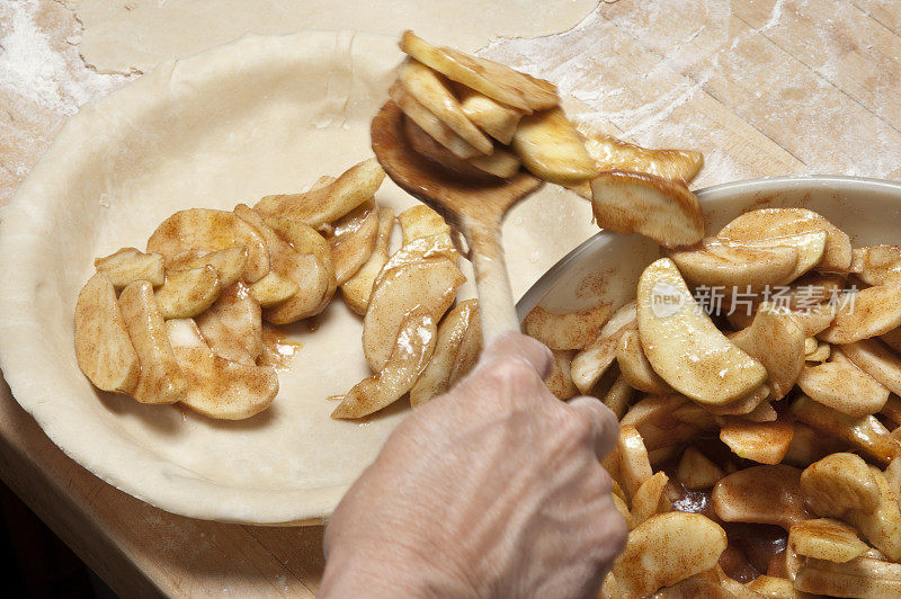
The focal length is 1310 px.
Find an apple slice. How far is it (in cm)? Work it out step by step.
Pixel: (483, 76)
Edges: (401, 43), (556, 104)
Span in the image = sqrt((556 - 401)^2 + (104 - 43)^2) = 167 px
Physical span ≈ 6.8 cm
Distance = focal length * physical span / span in the image = 1310 * 6.8 / 167 = 53.3 cm
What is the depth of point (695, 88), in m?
0.720
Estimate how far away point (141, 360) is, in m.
0.561
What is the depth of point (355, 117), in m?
0.685
